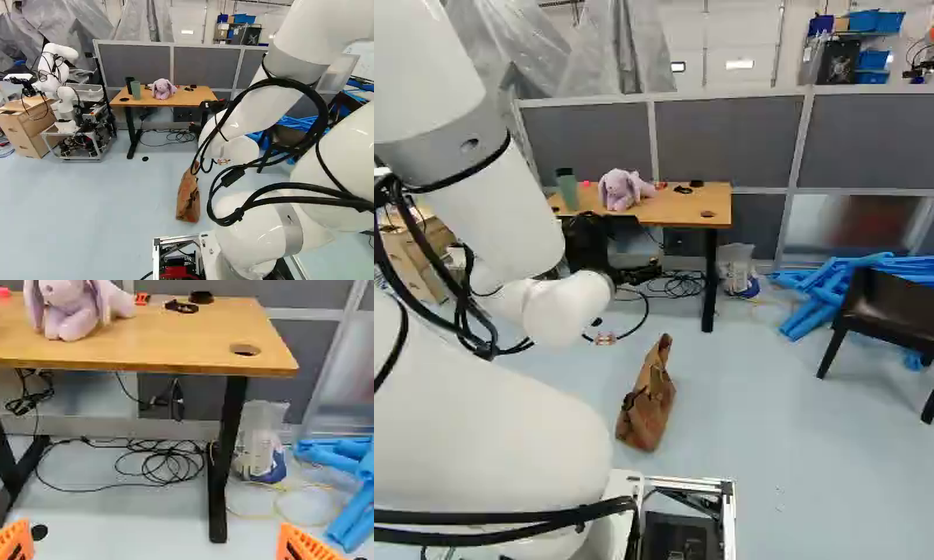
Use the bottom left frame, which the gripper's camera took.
the worktop @ (160,355) distance from viewpoint (feet) = 2.5
point (133,475) vs point (364,532) depth delta (feet) = 0.8
the lilac plush rabbit @ (67,296) camera depth (feet) = 2.5
spatial distance the worktop @ (160,355) to the lilac plush rabbit @ (67,296) (feet) = 0.9
point (93,486) depth from viewpoint (feet) = 4.4
point (149,483) depth estimate (feet) = 4.5
point (352,287) camera range (feet) = 4.2
true distance point (149,483) to point (93,486) (feet) = 0.8
